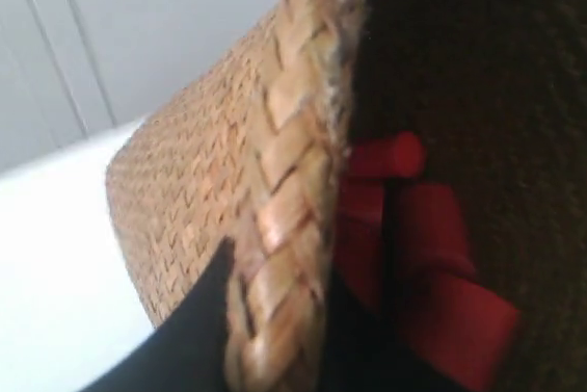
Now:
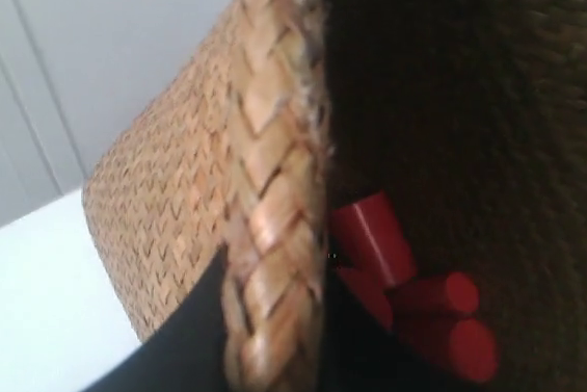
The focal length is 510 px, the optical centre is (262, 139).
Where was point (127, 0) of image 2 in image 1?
out of view
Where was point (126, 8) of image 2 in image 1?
out of view
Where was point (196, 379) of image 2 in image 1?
on the gripper
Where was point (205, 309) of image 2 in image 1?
on the gripper
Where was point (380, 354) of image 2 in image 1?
on the gripper
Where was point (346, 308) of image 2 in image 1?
on the gripper
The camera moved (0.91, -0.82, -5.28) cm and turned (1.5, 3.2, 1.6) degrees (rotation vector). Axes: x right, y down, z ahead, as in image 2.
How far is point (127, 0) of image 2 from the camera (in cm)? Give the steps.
Same point in image 1: out of view, so can't triangulate
Depth ≈ 62.3 cm
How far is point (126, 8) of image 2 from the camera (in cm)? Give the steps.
Same point in image 1: out of view, so can't triangulate
Depth ≈ 62.7 cm
